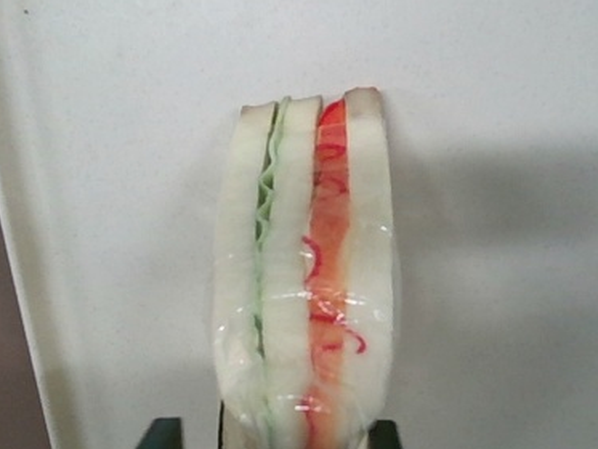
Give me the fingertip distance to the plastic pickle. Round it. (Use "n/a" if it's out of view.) n/a
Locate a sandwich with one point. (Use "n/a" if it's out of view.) (300, 321)
